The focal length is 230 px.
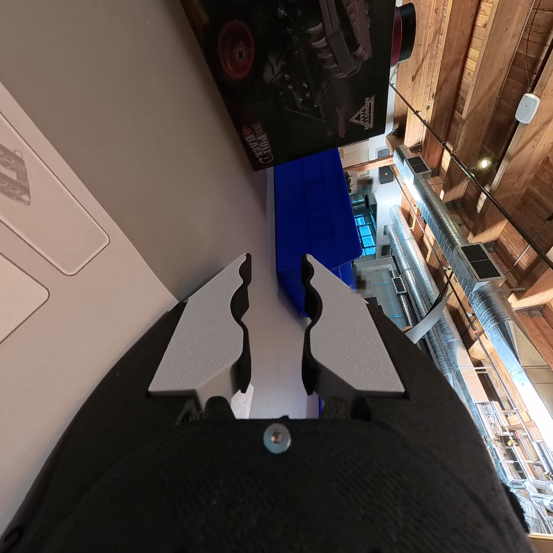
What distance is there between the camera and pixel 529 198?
122.60 inches

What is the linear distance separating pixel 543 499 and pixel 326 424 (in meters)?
4.96

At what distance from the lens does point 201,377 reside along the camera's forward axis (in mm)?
65

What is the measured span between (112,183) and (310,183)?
0.945ft

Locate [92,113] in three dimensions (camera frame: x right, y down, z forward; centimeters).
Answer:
(-6.4, -5.6, 8.0)

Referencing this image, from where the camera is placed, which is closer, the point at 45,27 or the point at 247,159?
the point at 45,27

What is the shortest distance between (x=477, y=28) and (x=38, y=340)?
19.805ft

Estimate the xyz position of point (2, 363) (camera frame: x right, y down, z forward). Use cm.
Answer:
(-5.8, 1.9, 4.9)

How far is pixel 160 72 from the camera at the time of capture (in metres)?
0.12

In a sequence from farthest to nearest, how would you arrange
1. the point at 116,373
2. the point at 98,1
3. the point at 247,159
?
the point at 247,159
the point at 98,1
the point at 116,373

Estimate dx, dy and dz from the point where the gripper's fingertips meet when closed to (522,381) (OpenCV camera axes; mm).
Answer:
(2686, 1157, 2380)

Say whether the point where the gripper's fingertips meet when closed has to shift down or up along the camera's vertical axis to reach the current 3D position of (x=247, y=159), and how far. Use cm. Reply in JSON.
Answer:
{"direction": "up", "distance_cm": 11.1}

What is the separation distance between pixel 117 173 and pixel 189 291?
57 millimetres

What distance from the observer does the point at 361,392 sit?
62 mm

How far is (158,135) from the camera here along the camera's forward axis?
4.43 inches

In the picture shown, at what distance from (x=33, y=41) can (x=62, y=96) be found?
1.3 centimetres

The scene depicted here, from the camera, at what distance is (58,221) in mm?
64

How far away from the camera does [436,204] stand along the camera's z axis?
165.01 inches

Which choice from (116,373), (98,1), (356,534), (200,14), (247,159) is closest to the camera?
(356,534)

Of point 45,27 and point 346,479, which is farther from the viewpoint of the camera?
point 45,27

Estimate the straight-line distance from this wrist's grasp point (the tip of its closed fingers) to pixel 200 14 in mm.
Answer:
177

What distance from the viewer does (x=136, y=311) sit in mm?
84

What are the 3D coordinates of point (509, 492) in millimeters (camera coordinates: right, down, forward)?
(2867, 2658, 2853)

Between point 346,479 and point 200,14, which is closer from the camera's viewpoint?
point 346,479

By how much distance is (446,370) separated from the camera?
186.29 inches

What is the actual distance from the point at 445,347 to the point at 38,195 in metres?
6.21

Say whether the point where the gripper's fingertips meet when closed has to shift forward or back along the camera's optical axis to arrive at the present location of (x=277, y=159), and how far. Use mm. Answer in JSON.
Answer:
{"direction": "forward", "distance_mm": 99}
